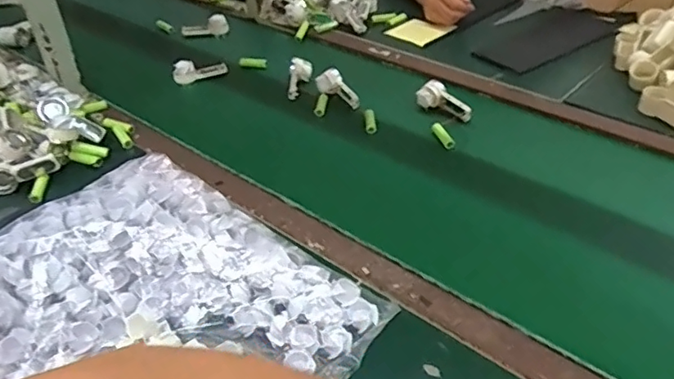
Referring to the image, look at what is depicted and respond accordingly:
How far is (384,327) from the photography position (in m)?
0.571

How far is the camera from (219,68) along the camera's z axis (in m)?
1.061

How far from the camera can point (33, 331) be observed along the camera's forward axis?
0.545 m

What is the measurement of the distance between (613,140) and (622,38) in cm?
30.2

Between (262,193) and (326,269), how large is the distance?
191mm

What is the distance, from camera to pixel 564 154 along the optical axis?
2.774 feet

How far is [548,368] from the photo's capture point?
1.797 ft

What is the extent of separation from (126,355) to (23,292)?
25.9 centimetres

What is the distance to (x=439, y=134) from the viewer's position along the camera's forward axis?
864mm

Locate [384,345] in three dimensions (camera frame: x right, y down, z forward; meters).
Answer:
(0.045, 0.149, 0.559)

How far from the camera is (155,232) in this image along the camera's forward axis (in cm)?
61.3

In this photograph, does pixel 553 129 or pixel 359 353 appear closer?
pixel 359 353

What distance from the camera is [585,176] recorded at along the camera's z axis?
0.825 m

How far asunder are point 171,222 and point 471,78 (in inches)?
24.02

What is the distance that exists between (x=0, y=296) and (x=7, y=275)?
0.020m

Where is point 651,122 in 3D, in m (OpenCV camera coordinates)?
(0.479, -0.102, 0.892)

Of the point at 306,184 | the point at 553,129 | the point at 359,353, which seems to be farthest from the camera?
the point at 306,184

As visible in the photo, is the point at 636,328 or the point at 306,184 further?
the point at 306,184

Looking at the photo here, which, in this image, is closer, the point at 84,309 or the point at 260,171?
the point at 84,309

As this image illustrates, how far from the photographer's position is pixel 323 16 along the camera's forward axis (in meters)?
1.205

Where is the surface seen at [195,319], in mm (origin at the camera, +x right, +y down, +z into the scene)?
(-141, 130, 584)

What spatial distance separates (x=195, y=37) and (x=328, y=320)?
853 millimetres

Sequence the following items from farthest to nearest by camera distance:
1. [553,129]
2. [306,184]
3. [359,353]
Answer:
[306,184] > [553,129] > [359,353]
